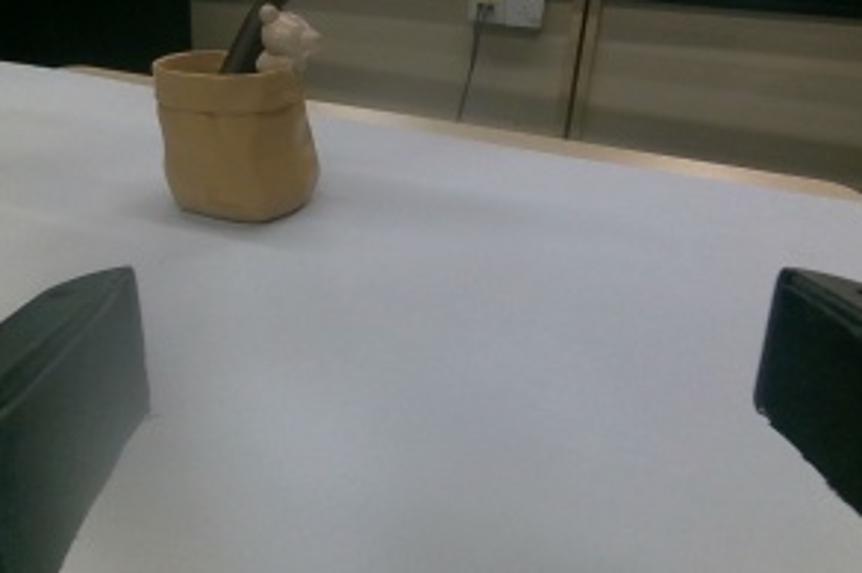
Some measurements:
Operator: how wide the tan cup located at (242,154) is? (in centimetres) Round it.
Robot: approx. 8 centimetres
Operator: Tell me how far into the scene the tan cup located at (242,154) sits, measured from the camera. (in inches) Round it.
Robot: approx. 13 inches
